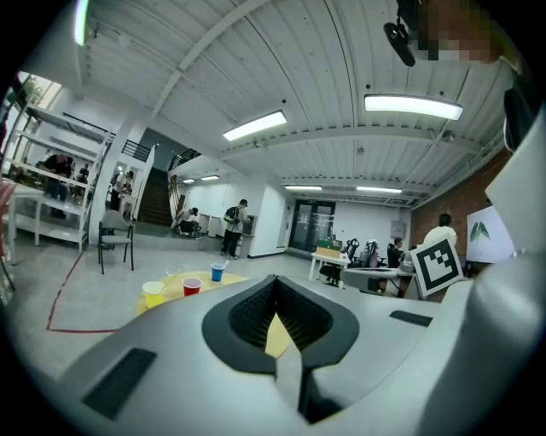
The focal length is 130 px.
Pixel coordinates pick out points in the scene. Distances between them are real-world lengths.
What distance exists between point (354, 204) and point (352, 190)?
0.96m

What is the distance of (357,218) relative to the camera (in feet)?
15.77

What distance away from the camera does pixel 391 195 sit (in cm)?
363.8

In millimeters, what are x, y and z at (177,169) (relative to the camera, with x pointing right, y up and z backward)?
(-4746, 2241, -5275)

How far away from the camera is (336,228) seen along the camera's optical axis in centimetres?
512.1

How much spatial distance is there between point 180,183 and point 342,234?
823.6 centimetres

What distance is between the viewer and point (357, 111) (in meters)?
1.46

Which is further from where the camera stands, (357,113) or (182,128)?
(182,128)

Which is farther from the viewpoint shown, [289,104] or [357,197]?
[357,197]

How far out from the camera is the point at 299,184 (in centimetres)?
449.1

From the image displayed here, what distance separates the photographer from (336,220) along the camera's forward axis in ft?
16.97

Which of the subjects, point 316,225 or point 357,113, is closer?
point 357,113

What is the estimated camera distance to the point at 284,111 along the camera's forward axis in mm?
1854

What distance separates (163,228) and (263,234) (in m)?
3.37

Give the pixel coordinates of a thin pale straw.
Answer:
[227, 262]

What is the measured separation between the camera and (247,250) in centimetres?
392.5

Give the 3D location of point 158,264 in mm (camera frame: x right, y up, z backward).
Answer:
(-2142, -912, -1810)

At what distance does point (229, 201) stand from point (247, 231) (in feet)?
5.14
